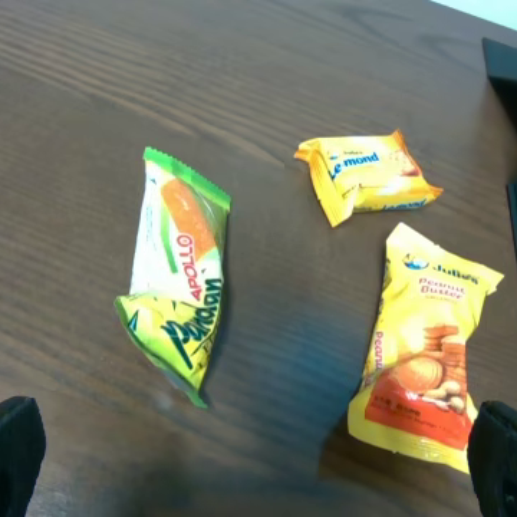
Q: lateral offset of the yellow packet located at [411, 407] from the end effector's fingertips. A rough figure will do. About 7 centimeters right.
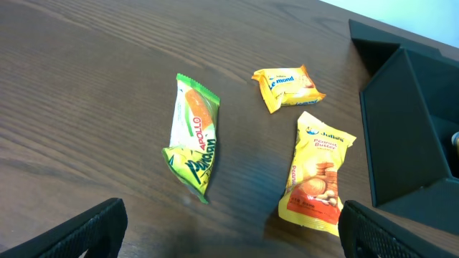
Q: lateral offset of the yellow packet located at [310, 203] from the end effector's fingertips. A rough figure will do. About 7 centimeters right.
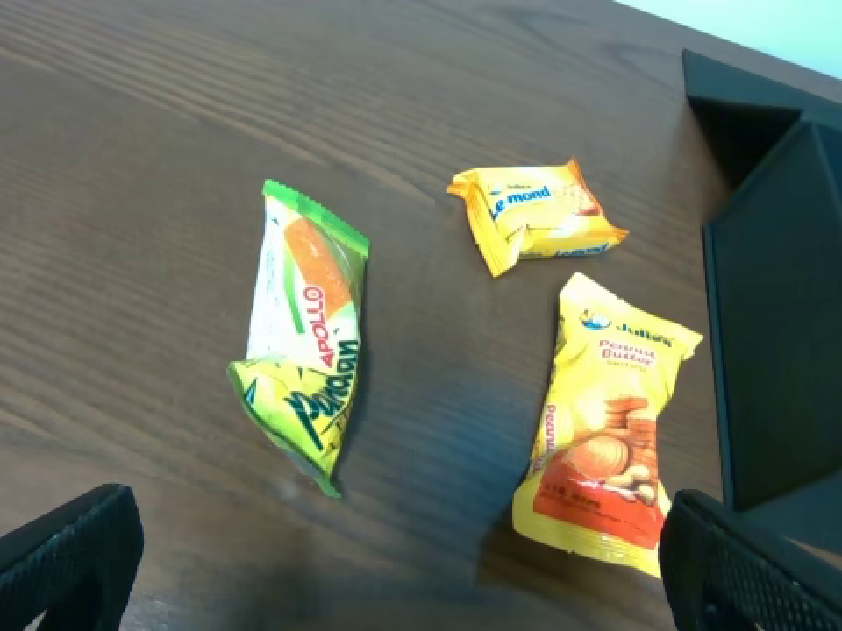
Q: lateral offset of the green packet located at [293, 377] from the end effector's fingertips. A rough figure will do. About 3 centimeters left.
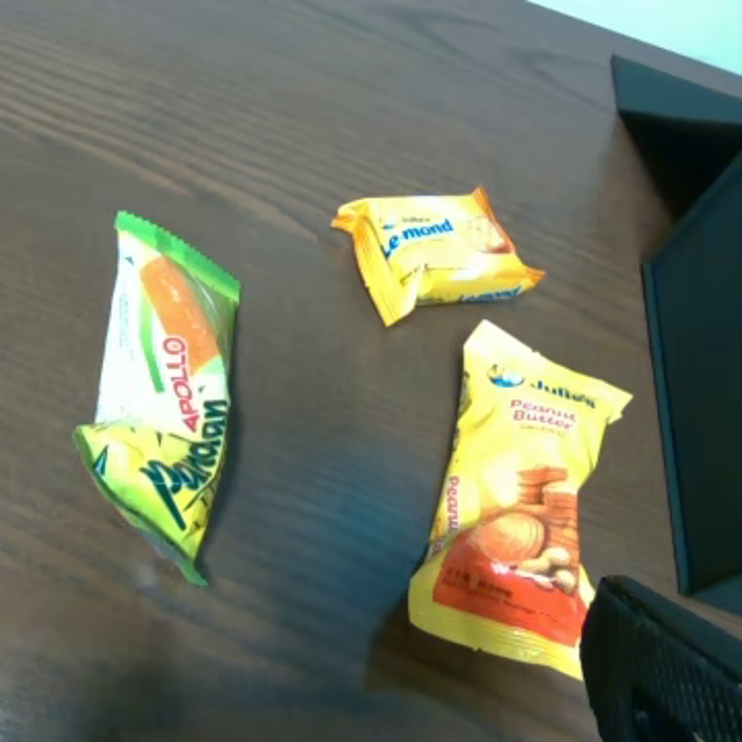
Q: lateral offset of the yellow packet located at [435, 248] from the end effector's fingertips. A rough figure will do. About 7 centimeters right.
